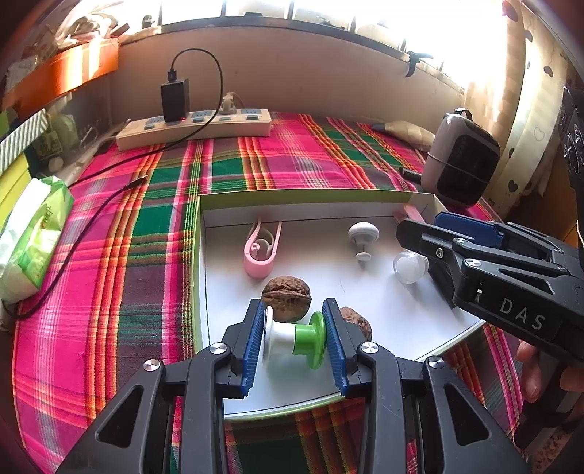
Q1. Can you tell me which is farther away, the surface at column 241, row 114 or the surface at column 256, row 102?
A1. Farther: the surface at column 256, row 102

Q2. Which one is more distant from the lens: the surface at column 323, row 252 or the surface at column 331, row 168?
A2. I think the surface at column 331, row 168.

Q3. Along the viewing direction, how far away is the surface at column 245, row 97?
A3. Roughly 0.395 m.

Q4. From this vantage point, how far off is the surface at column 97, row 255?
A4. Its depth is about 0.143 m.

